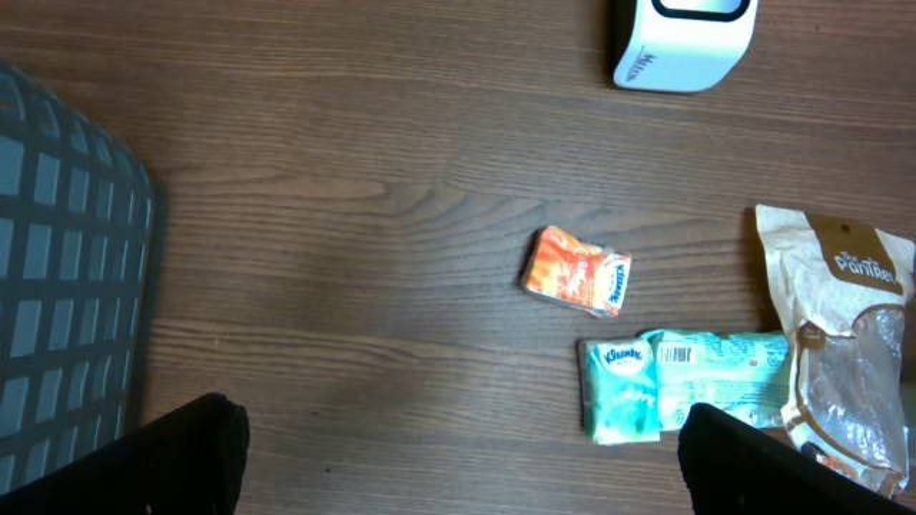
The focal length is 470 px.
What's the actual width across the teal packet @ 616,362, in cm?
About 5.4 centimetres across.

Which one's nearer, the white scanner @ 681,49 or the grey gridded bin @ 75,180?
It looks like the grey gridded bin is nearer.

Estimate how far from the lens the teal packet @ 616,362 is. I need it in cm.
Depth: 34.6 centimetres.

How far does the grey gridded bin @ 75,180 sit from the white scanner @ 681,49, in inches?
My estimate is 15.6 inches.

